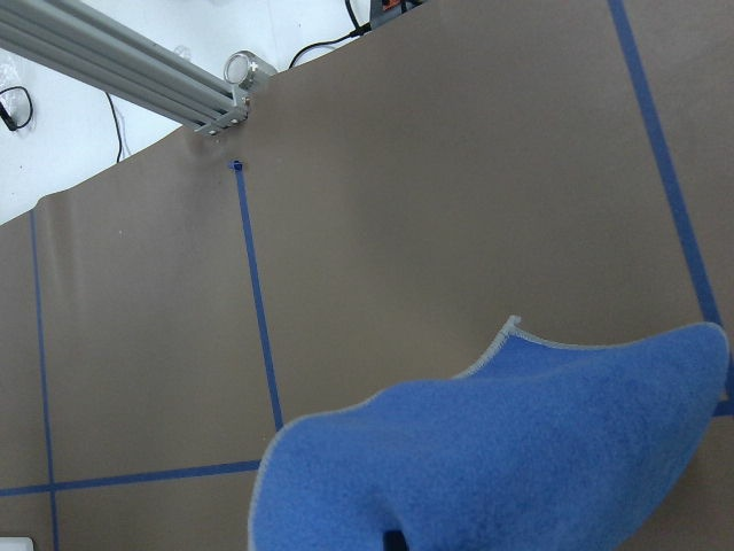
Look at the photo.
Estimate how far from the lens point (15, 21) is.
15.7 inches.
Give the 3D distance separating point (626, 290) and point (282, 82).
Roughly 16.0 inches in a straight line.
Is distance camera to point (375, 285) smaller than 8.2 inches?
No
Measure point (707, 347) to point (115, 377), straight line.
My estimate is 25.2 inches.
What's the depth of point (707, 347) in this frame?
Depth: 13.6 inches.
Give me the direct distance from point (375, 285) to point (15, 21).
About 14.1 inches apart.
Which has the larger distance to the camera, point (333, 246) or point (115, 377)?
Point (115, 377) sits farther back.
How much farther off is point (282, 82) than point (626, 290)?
About 7.0 inches further away.
